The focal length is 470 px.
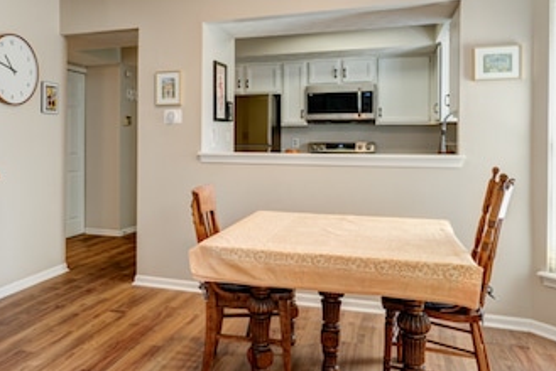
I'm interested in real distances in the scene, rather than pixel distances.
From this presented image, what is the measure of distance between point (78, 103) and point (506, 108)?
15.2 ft

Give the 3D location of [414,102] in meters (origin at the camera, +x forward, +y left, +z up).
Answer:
(5.48, -1.48, 0.96)

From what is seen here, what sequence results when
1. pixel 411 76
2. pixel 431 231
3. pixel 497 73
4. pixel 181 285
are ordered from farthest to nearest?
pixel 411 76 → pixel 181 285 → pixel 497 73 → pixel 431 231

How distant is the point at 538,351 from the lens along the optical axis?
3082mm

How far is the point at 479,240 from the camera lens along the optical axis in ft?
8.12

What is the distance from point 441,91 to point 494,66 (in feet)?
4.35

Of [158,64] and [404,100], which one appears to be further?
[404,100]

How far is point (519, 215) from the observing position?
336 cm

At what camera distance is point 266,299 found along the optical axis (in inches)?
88.1

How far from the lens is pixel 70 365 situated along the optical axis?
2516 mm

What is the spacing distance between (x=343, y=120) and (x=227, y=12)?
234 cm

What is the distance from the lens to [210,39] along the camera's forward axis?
3.79 meters

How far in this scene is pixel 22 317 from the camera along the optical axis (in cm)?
309

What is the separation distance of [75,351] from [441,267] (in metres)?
2.04

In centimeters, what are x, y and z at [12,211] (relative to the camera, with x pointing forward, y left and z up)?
(353, 214, -21)

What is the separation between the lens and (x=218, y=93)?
4006mm

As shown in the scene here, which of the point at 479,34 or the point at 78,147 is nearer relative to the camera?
the point at 479,34

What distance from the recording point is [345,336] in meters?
3.14

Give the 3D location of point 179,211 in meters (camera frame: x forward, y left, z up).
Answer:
(3.84, 0.83, -0.21)

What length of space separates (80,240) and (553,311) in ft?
15.3

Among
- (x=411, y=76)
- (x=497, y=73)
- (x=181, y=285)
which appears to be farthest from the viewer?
(x=411, y=76)

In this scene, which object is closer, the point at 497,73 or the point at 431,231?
the point at 431,231

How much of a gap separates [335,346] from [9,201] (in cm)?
267
